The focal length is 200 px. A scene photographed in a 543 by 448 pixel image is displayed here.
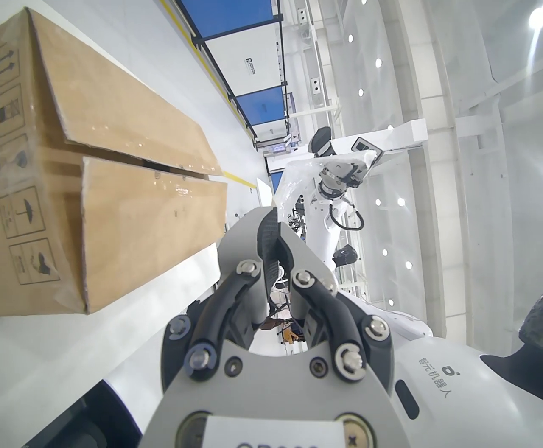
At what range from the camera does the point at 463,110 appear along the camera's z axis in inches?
152.27

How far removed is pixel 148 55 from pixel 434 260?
6351 millimetres

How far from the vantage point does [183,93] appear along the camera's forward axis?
205.4cm

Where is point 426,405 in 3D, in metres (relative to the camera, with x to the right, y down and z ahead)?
(0.220, 0.267, 0.270)

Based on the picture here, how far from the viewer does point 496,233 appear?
12.651 feet

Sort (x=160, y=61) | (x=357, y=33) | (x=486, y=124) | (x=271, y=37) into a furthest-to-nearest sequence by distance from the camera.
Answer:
(x=357, y=33), (x=486, y=124), (x=271, y=37), (x=160, y=61)

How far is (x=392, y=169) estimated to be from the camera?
5.432 meters

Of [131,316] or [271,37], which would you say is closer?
[131,316]

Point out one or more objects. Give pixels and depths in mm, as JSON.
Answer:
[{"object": "box", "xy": [106, 169], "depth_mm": 148}]

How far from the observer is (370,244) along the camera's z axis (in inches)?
264.37

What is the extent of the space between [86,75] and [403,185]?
619.4cm

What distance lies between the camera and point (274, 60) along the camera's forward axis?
116.19 inches

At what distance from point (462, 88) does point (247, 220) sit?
589.9 centimetres

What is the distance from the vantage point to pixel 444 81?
12.964 feet

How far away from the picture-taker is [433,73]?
400.4 centimetres

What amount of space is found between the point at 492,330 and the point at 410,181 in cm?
394.0

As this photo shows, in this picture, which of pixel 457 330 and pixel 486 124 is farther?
pixel 457 330

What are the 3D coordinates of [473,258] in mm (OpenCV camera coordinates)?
(4560, 800, 4448)
